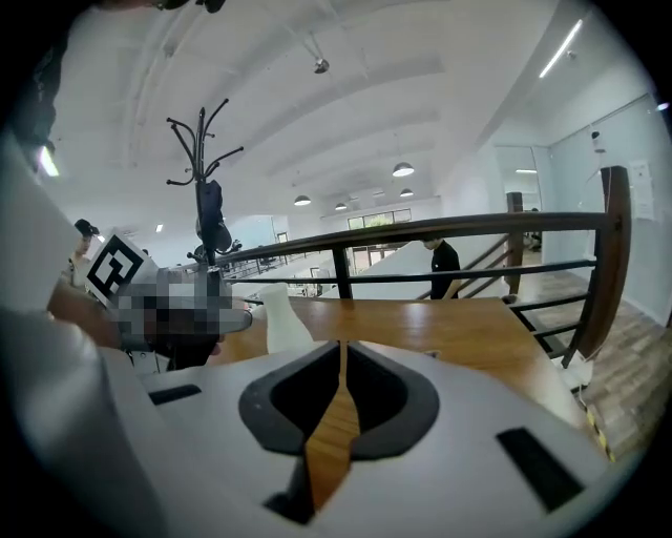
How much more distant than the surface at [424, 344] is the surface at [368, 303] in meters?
around 0.279 m
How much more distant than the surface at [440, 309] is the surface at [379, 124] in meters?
around 2.432 m
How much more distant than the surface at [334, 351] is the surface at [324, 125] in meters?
around 2.806 m
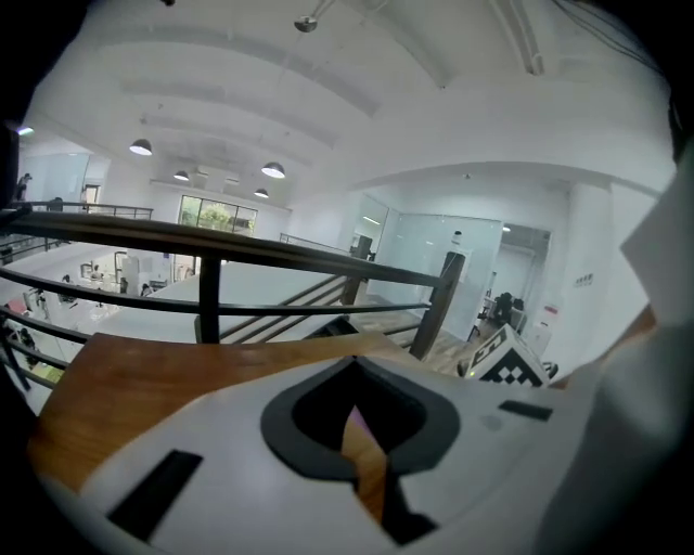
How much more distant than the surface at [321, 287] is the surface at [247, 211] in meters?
around 2.686 m
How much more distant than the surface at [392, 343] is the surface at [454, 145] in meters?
around 0.626 m
